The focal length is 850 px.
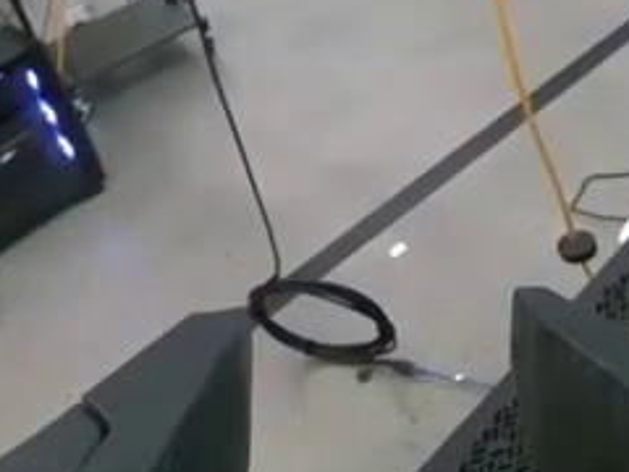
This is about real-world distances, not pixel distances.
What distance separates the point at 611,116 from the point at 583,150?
0.147m

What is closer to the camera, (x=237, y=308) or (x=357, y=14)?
(x=237, y=308)

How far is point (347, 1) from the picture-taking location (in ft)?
9.570

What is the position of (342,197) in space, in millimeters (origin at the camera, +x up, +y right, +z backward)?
(99, 68, -2148)

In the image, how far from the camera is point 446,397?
1.637 m

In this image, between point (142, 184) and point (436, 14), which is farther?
point (436, 14)

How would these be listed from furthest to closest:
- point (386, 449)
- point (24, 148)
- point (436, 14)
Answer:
1. point (436, 14)
2. point (24, 148)
3. point (386, 449)

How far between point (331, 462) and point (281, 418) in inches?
5.84

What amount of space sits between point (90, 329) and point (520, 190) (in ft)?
3.484

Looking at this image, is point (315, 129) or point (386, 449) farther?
point (315, 129)

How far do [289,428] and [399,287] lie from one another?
0.404m

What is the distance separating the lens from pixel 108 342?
6.409ft

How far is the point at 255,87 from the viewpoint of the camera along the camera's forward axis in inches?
104.01

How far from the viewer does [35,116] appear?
224.1 cm

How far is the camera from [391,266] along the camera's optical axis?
6.315 ft

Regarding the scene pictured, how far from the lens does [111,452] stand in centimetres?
6.7

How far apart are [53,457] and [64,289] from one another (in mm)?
2159

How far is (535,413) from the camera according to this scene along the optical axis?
0.099 meters

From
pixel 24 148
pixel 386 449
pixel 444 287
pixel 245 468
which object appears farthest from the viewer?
pixel 24 148

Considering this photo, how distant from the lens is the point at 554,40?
2.432 m

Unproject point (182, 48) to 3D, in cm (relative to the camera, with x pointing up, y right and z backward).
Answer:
(66.5, -47.0, -295.7)

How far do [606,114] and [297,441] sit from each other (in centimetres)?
115.0

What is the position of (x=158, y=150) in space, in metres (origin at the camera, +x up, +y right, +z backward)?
(0.255, -0.464, -2.501)
